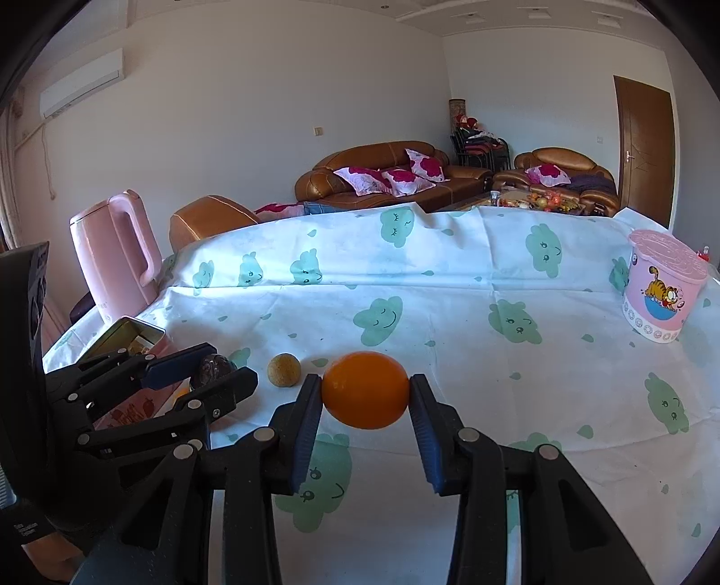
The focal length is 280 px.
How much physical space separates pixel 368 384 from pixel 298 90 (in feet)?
9.50

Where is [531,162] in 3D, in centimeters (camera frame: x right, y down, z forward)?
(208.6, -183.9, 260.7)

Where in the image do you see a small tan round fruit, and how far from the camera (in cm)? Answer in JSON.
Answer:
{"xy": [283, 369], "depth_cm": 19.7}

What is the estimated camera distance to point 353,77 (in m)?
2.23

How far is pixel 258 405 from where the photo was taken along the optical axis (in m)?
0.19

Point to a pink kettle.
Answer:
[119, 256]

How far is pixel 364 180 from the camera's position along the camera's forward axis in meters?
2.06

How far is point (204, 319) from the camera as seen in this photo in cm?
30.5

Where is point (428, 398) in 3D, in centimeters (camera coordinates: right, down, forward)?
(2.4, 3.2, 9.6)

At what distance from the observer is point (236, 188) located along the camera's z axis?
2.01 meters

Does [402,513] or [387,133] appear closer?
[402,513]

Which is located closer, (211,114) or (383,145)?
(211,114)

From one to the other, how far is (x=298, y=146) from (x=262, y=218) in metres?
1.48

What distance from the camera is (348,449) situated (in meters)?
0.15

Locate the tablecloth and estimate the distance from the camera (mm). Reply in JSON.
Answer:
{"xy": [450, 315], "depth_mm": 243}

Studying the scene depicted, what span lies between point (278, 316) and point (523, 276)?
266mm

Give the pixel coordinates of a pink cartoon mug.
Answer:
(661, 292)

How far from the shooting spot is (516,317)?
0.22m

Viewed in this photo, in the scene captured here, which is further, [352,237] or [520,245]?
[352,237]

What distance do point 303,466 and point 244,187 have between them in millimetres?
2480

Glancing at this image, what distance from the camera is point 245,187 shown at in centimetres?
206.3
